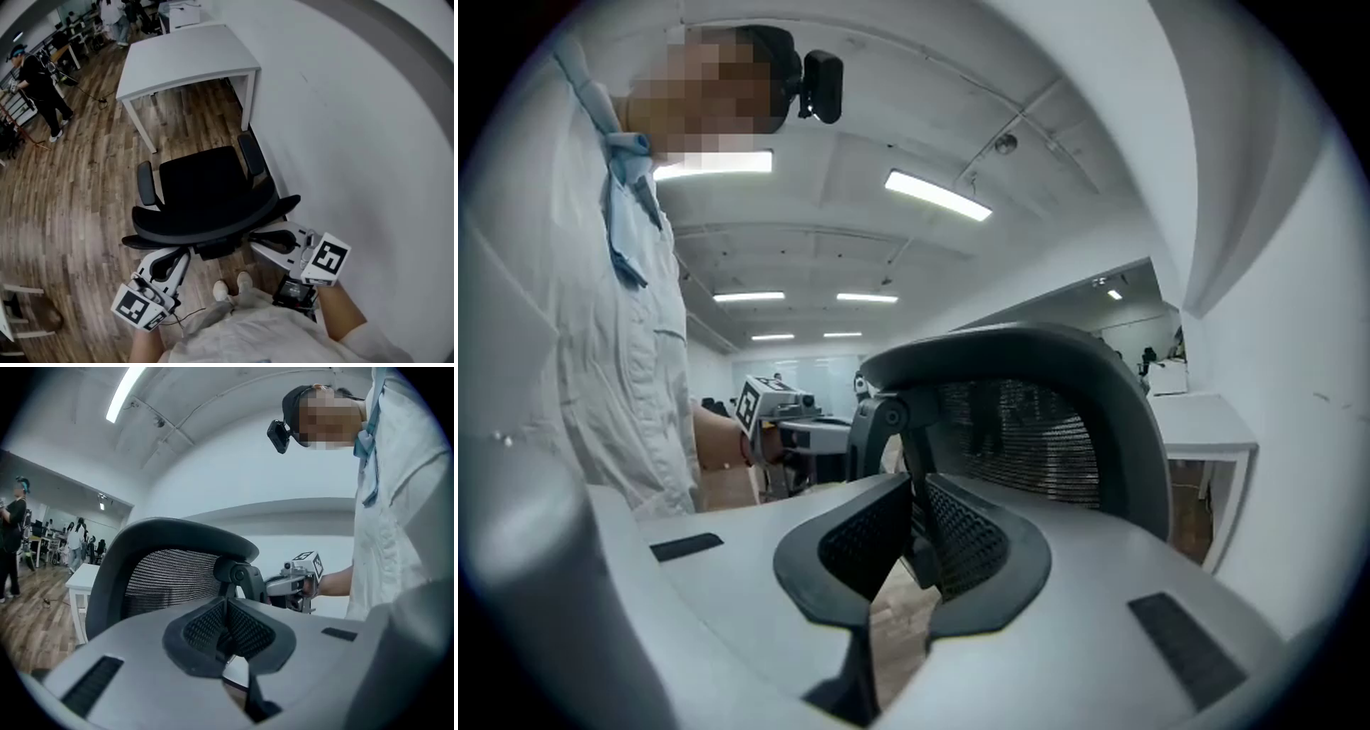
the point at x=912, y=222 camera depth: 282 cm
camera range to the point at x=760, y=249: 285 cm
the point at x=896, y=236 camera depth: 309 cm
